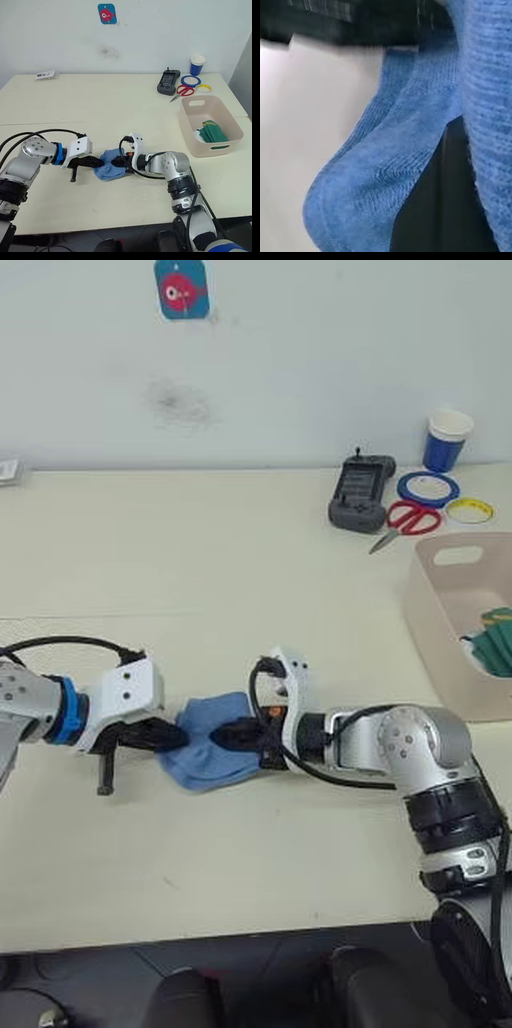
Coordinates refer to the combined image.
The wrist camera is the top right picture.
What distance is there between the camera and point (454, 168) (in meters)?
0.07

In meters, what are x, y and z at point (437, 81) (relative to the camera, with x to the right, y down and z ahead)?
(0.015, -0.013, 0.130)

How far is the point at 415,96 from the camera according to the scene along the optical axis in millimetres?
138

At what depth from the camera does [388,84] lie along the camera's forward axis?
0.15 metres

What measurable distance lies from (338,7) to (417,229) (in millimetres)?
81

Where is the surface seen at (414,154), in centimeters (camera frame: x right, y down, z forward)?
(0.7, 0.7, 11.1)

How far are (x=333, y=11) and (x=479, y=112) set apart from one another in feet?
0.26

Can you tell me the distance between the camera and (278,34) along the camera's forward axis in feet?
0.48

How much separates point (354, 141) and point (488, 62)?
3.70 inches

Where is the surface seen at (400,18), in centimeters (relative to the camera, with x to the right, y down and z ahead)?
(0.4, -3.1, 12.4)

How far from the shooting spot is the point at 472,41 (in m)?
0.06

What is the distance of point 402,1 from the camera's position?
0.402 ft

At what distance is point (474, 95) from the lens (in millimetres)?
62

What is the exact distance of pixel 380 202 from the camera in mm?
112

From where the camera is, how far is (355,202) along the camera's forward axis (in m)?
0.12

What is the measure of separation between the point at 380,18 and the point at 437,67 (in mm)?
23

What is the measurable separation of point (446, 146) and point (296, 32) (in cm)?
7.9
